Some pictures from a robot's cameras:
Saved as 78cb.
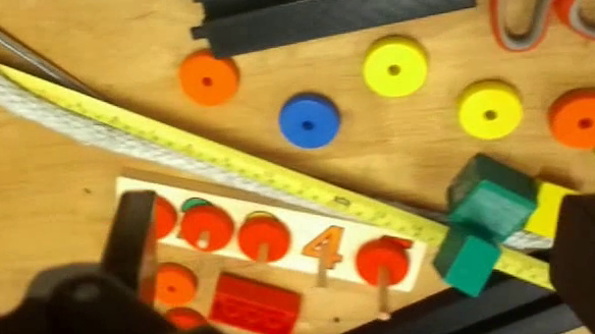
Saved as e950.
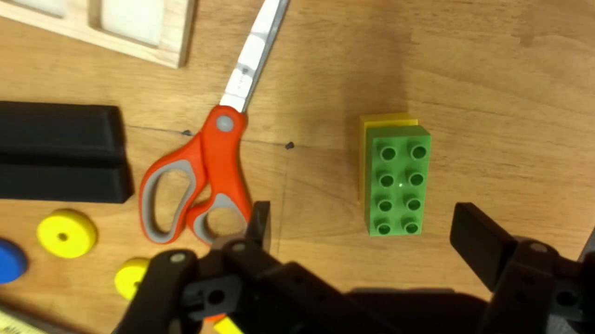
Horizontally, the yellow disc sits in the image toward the left.
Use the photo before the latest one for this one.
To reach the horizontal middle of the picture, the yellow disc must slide left.
